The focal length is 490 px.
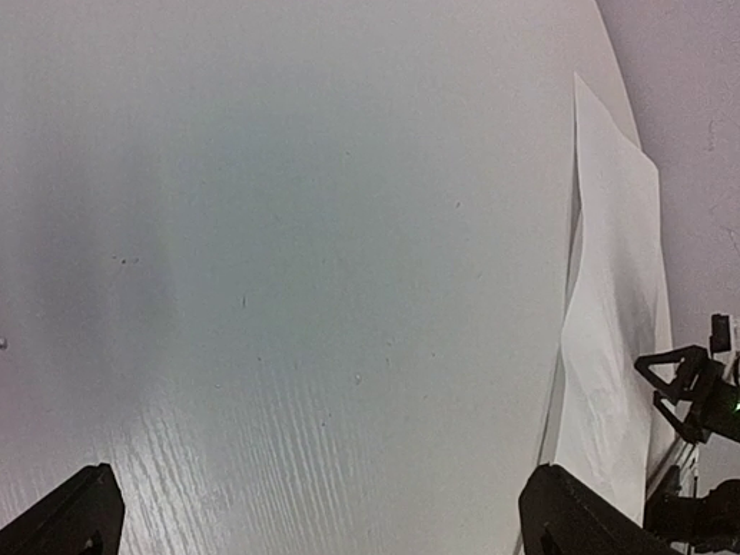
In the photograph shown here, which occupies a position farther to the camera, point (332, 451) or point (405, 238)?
point (405, 238)

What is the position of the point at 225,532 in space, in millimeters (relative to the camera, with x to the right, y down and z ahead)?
(-65, 120, 199)

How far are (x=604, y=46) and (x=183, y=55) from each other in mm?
643

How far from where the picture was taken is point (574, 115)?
483 millimetres

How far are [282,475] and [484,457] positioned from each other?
15.9 centimetres

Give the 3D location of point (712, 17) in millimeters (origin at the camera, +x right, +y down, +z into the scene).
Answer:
(528, -376, 540)

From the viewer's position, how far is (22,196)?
15.8cm

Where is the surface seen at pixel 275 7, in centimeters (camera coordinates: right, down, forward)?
(-5.2, -15.5, 24.7)

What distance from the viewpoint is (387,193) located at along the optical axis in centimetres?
28.5

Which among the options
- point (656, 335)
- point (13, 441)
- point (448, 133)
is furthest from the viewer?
point (656, 335)

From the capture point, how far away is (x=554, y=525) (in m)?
0.09

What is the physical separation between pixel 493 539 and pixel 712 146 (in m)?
0.62

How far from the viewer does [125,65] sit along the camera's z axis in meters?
0.19

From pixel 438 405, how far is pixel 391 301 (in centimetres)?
7.5

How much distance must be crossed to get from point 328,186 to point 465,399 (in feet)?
0.54

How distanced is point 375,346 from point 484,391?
0.10 m

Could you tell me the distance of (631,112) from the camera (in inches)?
25.01

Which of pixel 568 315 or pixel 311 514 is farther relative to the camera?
pixel 568 315

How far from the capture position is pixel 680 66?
0.60 meters

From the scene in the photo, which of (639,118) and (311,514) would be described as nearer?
(311,514)

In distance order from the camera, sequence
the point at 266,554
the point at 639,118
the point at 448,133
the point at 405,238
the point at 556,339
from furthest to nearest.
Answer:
the point at 639,118, the point at 556,339, the point at 448,133, the point at 405,238, the point at 266,554

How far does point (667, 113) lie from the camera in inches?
24.79

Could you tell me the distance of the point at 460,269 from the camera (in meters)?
0.32
